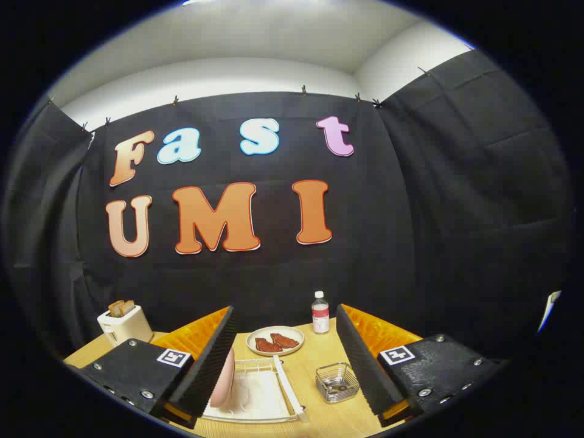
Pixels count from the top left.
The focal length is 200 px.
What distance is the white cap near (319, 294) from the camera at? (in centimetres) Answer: 58.7
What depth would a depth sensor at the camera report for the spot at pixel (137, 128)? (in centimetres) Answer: 70.0
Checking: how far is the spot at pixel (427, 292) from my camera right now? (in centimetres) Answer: 71.3
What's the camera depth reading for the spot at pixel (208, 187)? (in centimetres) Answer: 73.5
